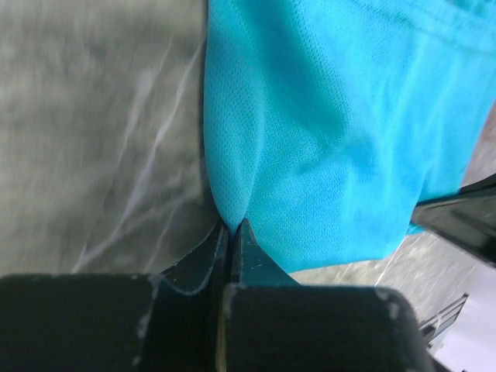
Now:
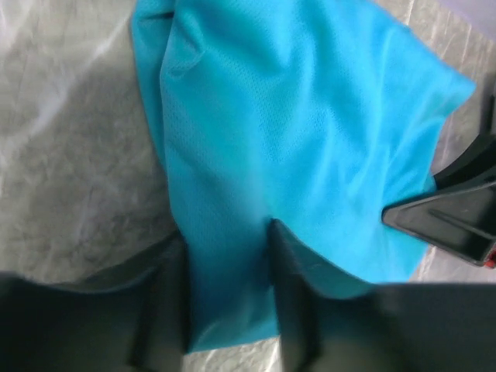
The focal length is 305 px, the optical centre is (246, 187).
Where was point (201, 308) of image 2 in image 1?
moved
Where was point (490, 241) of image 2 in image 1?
out of view
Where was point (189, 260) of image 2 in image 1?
on the gripper
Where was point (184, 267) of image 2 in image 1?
on the gripper
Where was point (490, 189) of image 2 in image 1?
out of view
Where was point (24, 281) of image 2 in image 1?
on the gripper
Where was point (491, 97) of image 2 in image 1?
out of view
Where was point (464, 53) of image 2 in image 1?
out of view
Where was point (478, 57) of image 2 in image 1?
out of view
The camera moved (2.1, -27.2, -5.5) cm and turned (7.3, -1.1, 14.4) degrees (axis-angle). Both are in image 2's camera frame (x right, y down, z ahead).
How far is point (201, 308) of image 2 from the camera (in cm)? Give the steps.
Same point in image 1: it moved, so can't triangulate
Depth ≈ 12.9 cm
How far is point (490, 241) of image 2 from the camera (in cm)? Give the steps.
Same point in image 1: out of view, so can't triangulate
Depth ≈ 22.7 cm
